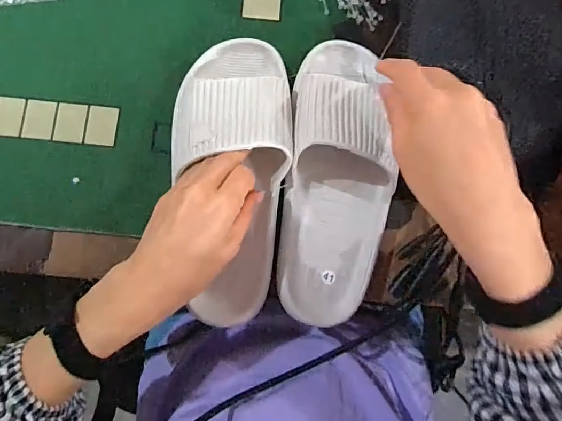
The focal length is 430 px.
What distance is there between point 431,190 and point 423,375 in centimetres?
27.5

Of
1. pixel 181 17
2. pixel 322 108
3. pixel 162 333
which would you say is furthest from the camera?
pixel 162 333

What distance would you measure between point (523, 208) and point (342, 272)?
0.156 m

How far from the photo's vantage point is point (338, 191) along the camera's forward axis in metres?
0.408

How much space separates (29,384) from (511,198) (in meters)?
0.344

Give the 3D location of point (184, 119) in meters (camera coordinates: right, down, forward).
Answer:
(-0.088, -0.082, 0.375)

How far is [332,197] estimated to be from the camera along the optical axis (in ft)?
1.329

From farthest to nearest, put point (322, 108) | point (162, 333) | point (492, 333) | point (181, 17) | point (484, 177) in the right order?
point (162, 333), point (181, 17), point (322, 108), point (492, 333), point (484, 177)

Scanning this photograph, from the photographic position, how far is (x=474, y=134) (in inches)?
11.08

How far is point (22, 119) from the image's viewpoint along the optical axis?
1.294 feet

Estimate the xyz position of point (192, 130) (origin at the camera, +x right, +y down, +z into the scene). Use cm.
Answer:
(-7.9, -7.1, 36.5)

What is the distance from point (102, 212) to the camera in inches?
15.65

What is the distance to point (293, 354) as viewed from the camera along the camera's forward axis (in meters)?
0.423

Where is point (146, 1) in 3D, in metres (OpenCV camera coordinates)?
(-0.140, -0.218, 0.419)

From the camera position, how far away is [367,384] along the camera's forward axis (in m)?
0.416

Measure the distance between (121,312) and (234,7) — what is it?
12.59 inches

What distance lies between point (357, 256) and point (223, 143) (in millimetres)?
157

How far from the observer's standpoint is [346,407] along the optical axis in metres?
0.398

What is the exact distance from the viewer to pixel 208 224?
12.08 inches

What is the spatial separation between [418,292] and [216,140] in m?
0.234

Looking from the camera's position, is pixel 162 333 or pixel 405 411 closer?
pixel 405 411

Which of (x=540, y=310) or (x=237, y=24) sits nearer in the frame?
(x=540, y=310)

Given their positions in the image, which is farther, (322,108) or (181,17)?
(181,17)
